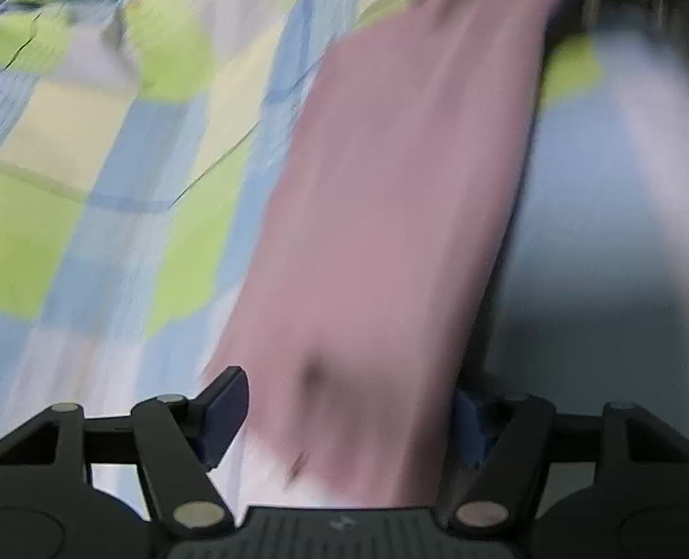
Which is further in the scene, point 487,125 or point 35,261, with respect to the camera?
point 35,261

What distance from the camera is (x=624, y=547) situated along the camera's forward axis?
1.92 inches

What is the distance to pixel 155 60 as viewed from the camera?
58.2 cm

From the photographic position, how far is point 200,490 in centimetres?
6.8

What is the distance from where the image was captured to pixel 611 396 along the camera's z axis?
4.34 inches

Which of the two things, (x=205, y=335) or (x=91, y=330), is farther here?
(x=91, y=330)

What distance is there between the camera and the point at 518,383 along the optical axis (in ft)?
0.440

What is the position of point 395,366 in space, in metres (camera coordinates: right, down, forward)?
(0.016, 0.028, 0.152)

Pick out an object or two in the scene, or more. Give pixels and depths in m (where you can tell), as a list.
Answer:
- checked bedsheet (46, 184): 0.510 m
- pink garment (402, 210)

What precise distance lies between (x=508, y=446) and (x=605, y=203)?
0.087 meters

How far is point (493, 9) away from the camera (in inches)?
7.09

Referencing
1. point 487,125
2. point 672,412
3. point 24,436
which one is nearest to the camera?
point 24,436

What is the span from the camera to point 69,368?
16.93 inches

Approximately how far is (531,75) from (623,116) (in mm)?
41

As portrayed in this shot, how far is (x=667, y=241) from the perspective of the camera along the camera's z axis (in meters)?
0.111

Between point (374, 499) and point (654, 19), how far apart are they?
0.667ft

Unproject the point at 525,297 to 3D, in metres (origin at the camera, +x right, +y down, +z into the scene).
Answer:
(0.056, 0.006, 0.142)

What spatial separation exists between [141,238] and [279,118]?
269 mm
